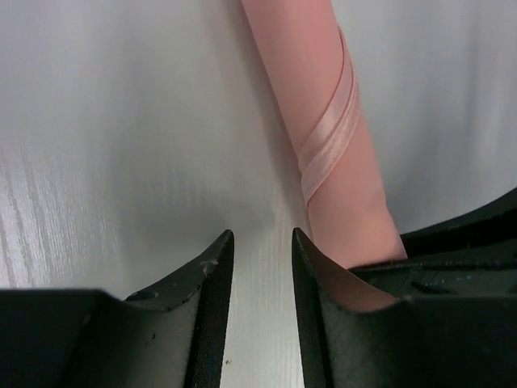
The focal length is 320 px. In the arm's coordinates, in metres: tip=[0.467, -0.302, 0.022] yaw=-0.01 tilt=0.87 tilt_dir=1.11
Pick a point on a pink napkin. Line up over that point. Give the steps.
Pink napkin: at (296, 32)
Going straight down, the gripper lands at: (250, 230)
Error right in the picture ~ 0.010 m
Error up in the picture ~ 0.087 m
Picture right, in the arm's axes = (cos(yaw), sin(yaw)) = (cos(-0.01), sin(-0.01)) = (1.000, -0.010)
Picture up, in the arm's axes = (-sin(yaw), cos(yaw)) = (0.010, 1.000)
Move = error right * picture right + error up * picture up = 0.010 * (1.000, -0.010) + 0.087 * (0.010, 1.000) = (0.011, 0.087) m
Target = tip + move = (0.467, -0.302) + (0.011, 0.087) = (0.478, -0.215) m
Distance to move = sqrt(0.011**2 + 0.087**2) = 0.088 m
Already lined up (within 0.02 m)? 0.088 >= 0.02, so no
